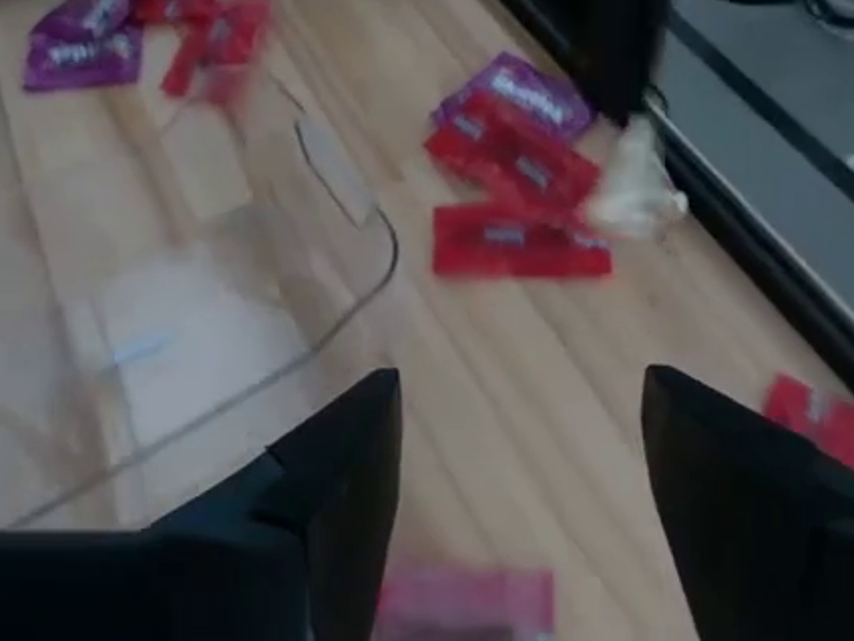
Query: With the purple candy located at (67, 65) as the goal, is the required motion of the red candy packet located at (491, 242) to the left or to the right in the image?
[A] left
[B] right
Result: [A] left
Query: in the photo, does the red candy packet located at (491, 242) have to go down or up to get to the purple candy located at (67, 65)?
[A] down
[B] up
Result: [B] up
